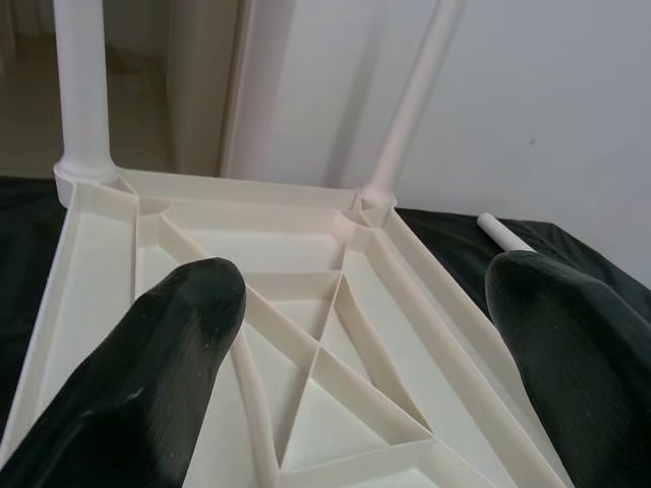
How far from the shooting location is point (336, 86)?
0.557 meters

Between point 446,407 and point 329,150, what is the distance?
0.409 meters

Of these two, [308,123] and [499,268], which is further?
[308,123]

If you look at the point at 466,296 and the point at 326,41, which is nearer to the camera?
the point at 466,296

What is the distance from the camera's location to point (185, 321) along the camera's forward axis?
69 millimetres

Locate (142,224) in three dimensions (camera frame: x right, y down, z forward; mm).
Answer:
(-157, -17, 355)

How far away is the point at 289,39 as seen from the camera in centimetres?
50.9

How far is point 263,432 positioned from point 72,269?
0.639 feet

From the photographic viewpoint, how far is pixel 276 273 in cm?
34.0

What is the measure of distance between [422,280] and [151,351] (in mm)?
389

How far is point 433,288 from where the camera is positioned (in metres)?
0.416

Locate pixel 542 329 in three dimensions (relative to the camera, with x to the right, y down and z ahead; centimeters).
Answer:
(4.1, 1.6, 7.8)

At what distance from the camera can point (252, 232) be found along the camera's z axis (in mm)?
427

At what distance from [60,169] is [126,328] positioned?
383 mm

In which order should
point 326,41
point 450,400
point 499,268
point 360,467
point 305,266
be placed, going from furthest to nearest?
point 326,41, point 305,266, point 450,400, point 360,467, point 499,268

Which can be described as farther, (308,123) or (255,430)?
(308,123)

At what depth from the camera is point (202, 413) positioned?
0.081 m

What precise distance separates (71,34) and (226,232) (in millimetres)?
201

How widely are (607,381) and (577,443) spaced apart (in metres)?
0.015

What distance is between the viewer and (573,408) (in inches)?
2.73

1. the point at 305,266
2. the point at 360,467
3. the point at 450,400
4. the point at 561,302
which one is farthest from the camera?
the point at 305,266

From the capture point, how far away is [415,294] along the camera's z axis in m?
0.381

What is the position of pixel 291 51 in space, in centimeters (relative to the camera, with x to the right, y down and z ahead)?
(-4.3, -24.2, 51.8)
